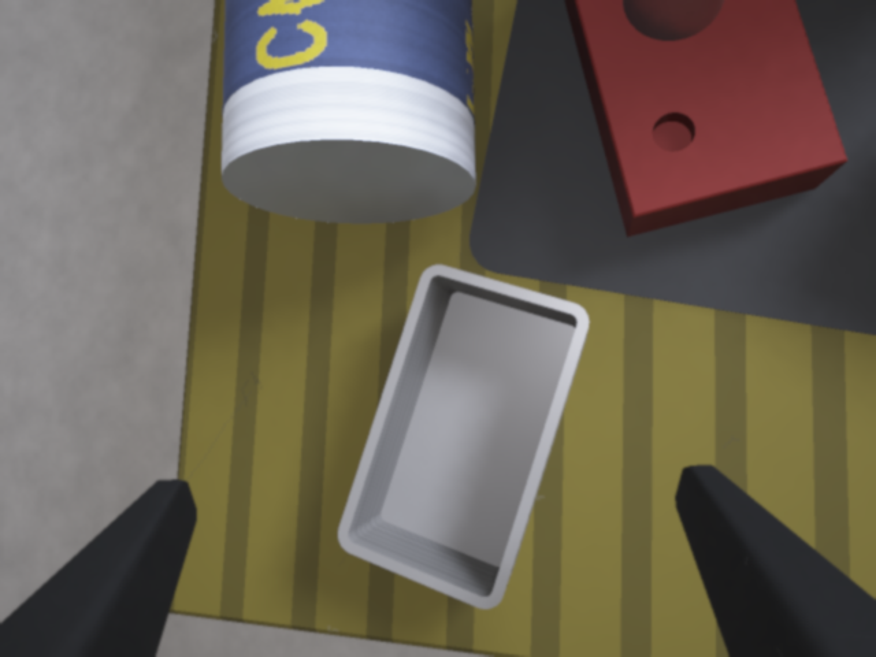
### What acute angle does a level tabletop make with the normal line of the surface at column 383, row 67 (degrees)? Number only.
55

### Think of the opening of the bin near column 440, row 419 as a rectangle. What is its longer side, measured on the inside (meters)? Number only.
0.067

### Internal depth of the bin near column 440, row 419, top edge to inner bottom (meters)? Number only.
0.025

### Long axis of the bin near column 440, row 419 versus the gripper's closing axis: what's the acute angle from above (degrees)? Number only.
70

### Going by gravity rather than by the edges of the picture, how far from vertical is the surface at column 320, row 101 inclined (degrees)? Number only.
83

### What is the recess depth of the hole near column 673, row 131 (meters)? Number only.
0.005

